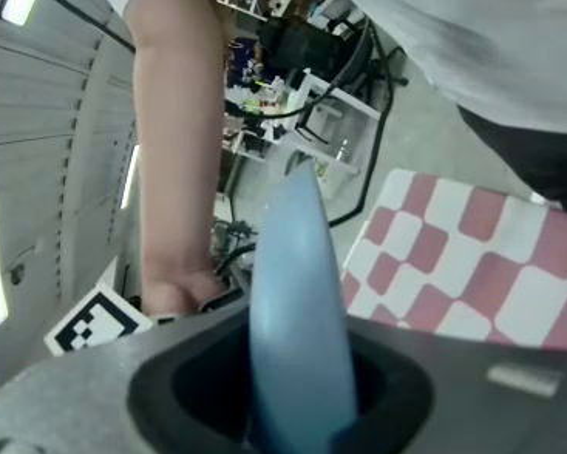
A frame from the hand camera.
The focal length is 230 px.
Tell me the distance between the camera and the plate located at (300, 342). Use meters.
Estimated at 0.08 meters.
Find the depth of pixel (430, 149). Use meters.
Roughly 1.32 meters from the viewpoint.
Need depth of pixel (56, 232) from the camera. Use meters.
It's about 2.47 meters away.
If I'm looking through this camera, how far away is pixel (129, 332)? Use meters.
That's 0.13 meters.
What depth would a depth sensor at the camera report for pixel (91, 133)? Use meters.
Depth: 2.59 meters.
